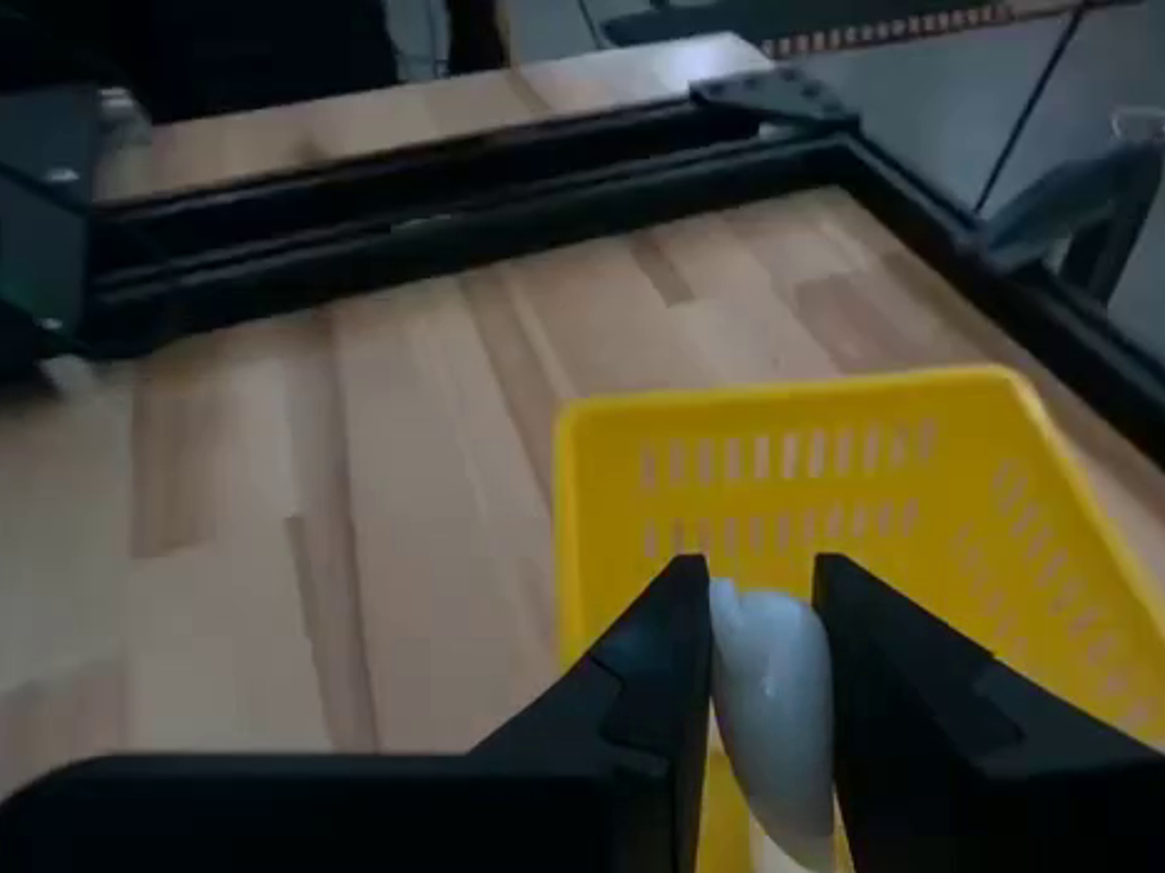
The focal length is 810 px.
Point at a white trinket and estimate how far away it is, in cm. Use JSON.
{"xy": [775, 710], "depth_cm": 8.8}
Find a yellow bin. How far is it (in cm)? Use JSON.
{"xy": [1069, 620], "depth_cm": 17.5}
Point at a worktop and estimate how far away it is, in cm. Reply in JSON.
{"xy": [347, 521], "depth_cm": 23.6}
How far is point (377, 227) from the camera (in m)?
0.31
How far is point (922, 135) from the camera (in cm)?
213.9
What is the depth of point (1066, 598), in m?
0.18
